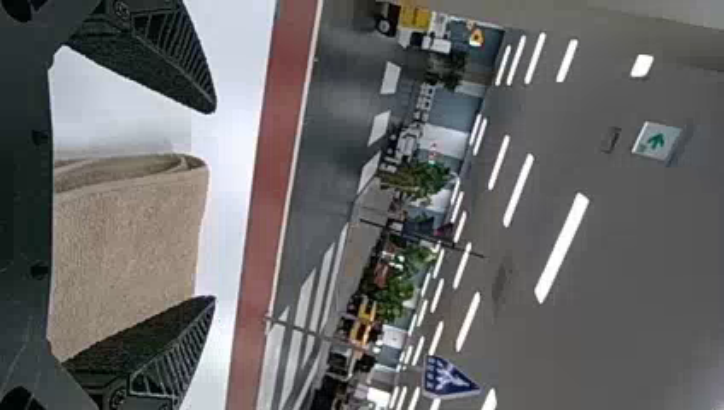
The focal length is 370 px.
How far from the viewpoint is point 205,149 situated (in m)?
0.400

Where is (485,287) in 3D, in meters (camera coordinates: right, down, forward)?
(2.184, 1.493, 6.527)

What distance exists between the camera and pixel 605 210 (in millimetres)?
3302

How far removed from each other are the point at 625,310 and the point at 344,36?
3.365 m

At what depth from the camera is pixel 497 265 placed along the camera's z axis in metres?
6.256

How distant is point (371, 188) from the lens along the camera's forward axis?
806.6cm

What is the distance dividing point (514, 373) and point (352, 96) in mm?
3841

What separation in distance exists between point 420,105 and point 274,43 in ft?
38.036

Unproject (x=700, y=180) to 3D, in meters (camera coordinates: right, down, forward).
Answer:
(2.107, -0.145, 2.277)

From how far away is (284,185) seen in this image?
10.534 feet

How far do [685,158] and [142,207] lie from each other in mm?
3196

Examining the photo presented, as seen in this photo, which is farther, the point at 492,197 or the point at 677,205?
the point at 492,197

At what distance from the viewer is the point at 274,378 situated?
437.4 cm

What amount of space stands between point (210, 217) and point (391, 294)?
9970 mm

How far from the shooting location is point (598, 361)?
2800 millimetres

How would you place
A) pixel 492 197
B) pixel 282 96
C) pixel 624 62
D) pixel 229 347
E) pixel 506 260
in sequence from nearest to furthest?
1. pixel 229 347
2. pixel 282 96
3. pixel 624 62
4. pixel 506 260
5. pixel 492 197

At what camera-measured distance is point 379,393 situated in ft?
33.448

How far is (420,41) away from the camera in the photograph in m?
4.769

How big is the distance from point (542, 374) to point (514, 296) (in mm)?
1477

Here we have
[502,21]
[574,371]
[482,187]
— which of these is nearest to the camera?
[502,21]

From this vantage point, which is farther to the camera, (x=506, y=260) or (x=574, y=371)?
(x=506, y=260)

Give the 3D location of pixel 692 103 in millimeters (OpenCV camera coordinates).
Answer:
(2284, -693, 2534)

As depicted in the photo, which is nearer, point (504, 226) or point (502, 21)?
point (502, 21)
